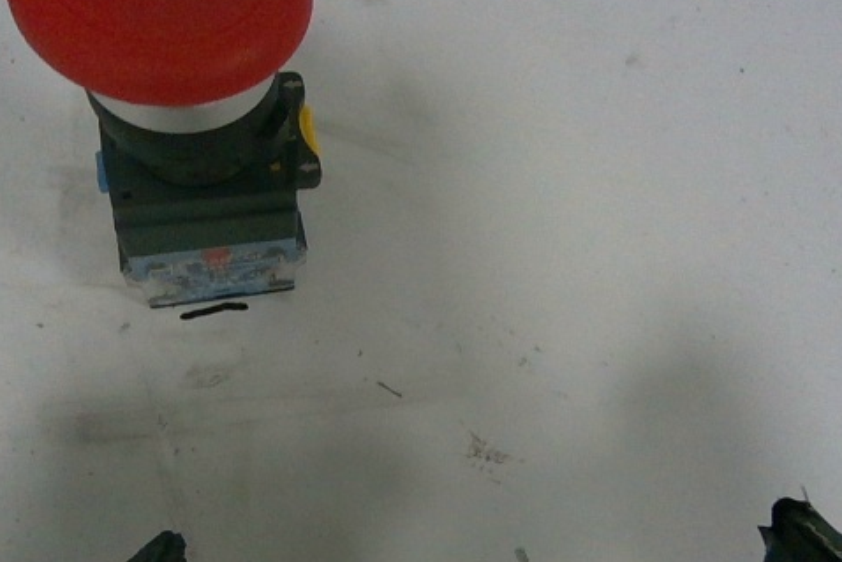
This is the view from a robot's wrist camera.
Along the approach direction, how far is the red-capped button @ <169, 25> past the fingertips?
2.4 centimeters
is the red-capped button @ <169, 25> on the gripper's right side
no
